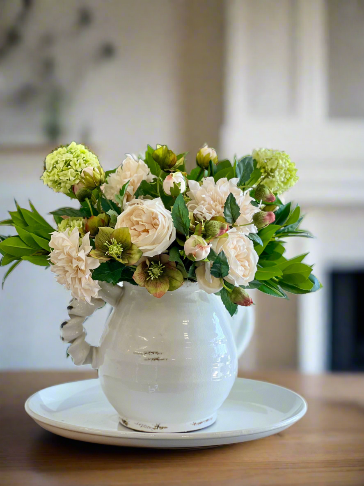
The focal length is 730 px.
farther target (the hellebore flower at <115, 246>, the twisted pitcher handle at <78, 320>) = the twisted pitcher handle
